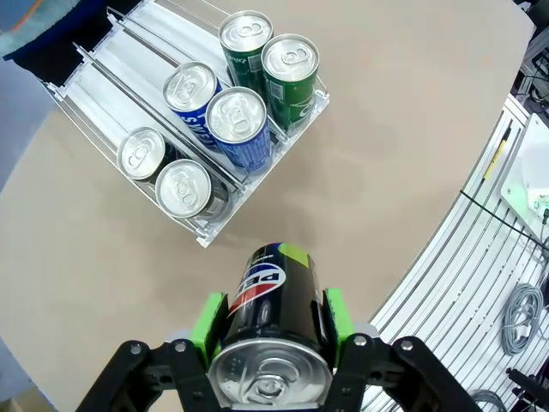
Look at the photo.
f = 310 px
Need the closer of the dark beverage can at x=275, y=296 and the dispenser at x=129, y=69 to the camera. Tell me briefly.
Should be the dark beverage can.
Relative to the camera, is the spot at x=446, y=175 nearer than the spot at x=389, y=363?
no
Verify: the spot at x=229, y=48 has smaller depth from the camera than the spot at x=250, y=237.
yes
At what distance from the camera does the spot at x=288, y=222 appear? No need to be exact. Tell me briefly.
15 inches from the camera.
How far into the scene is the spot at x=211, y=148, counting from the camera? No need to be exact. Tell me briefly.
Approximately 15 inches.
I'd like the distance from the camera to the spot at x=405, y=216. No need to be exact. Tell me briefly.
Approximately 15 inches.
